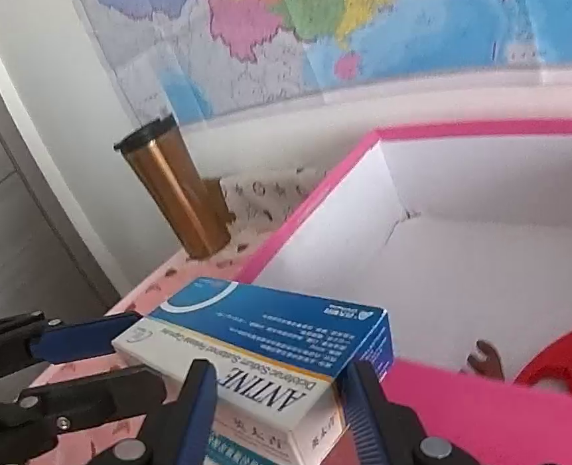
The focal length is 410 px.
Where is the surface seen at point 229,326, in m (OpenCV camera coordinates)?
(-0.021, 0.035, 0.148)

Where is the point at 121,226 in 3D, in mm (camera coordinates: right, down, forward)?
(-512, -25, 1206)

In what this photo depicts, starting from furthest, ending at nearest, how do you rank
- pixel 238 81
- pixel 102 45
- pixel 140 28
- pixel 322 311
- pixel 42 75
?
pixel 42 75
pixel 102 45
pixel 140 28
pixel 238 81
pixel 322 311

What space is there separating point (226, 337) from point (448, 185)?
0.978 feet

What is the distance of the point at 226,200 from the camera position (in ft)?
2.05

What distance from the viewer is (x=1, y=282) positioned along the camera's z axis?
3.866ft

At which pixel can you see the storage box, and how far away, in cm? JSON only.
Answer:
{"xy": [560, 437], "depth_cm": 12.2}

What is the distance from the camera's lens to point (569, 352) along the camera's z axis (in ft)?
0.68

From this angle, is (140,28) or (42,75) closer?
(140,28)

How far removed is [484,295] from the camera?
0.970ft

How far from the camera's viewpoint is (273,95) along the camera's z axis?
1.623 ft

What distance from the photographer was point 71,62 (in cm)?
79.0

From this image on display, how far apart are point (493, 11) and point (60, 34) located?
2.890 feet

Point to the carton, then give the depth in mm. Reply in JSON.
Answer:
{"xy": [267, 337], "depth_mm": 136}

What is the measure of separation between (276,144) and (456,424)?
448 mm

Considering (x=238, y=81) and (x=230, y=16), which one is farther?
(x=238, y=81)

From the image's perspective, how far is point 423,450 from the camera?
0.234ft

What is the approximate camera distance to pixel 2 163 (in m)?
1.16

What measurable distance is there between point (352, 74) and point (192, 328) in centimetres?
34.3
